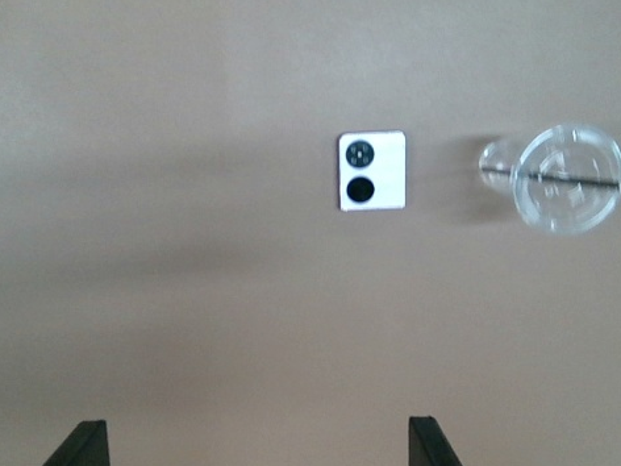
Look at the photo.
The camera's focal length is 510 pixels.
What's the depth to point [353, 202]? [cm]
59.8 centimeters.
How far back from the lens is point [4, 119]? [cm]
56.8 centimeters.
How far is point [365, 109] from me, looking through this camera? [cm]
57.4 centimeters.
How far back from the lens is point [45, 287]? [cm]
61.5 centimeters.
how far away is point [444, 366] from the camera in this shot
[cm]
65.1 centimeters.
